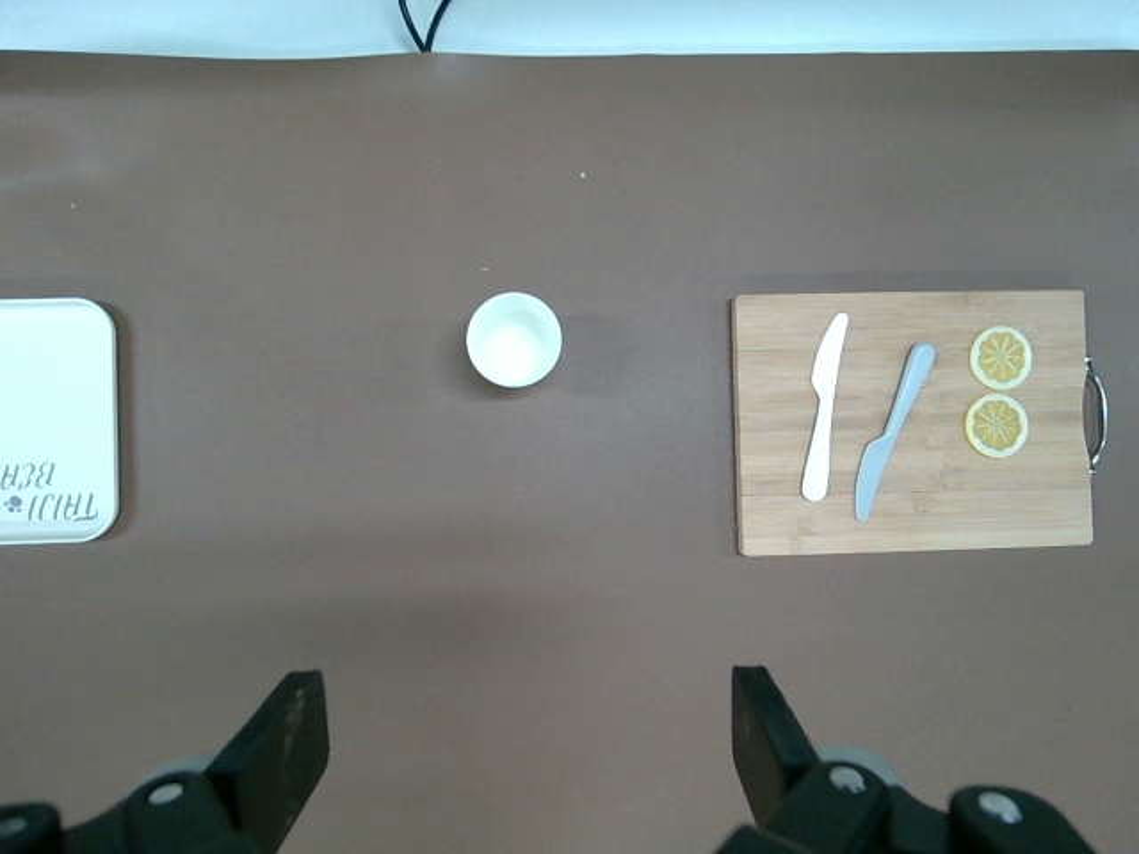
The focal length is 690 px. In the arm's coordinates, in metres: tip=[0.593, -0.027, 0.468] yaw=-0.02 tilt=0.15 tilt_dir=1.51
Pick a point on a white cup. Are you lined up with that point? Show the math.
White cup: at (511, 330)
Going straight down, the gripper lands at: (554, 513)
Gap right in the picture ≈ -0.034 m
Gap up in the picture ≈ 0.158 m
Picture right, in the arm's axes = (cos(yaw), sin(yaw)) = (cos(-0.02), sin(-0.02)) = (1.000, -0.020)
Picture up, in the arm's axes = (-sin(yaw), cos(yaw)) = (0.020, 1.000)
Move = gap right × picture right + gap up × picture up = -0.034 × (1.000, -0.020) + 0.158 × (0.020, 1.000) = (-0.031, 0.159) m
New position = tip + move = (0.593, -0.027) + (-0.031, 0.159) = (0.562, 0.132) m
Length of the move = √((-0.031)² + 0.159²) = 0.162 m
Lined up (within 0.02 m)? 0.162 ≥ 0.02, so no
